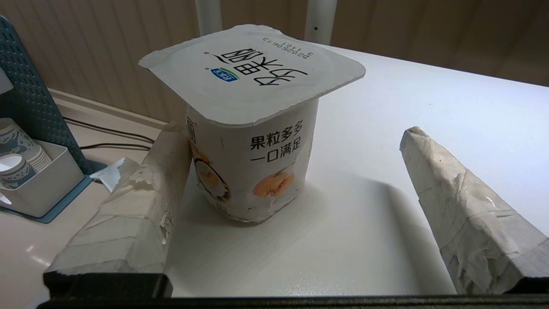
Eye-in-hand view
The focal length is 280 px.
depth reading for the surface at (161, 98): 83.4 cm.
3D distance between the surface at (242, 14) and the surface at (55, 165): 55.7 cm.
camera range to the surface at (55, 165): 65.0 cm.
